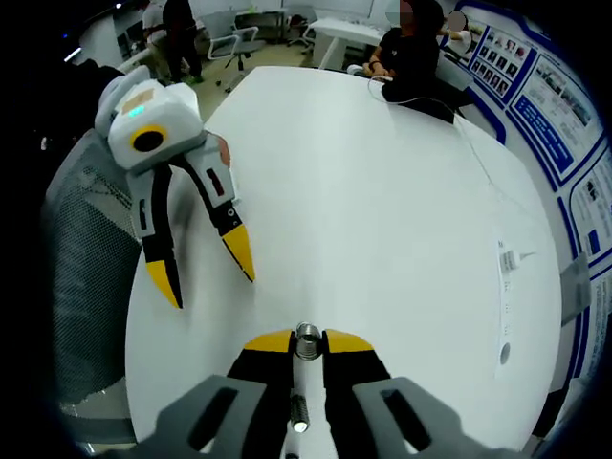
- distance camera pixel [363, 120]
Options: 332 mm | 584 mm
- 332 mm
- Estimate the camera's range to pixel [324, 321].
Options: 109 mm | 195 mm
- 195 mm
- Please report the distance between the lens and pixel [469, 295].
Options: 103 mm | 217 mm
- 217 mm
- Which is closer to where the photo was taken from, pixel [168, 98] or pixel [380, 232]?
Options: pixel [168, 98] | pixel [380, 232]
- pixel [168, 98]
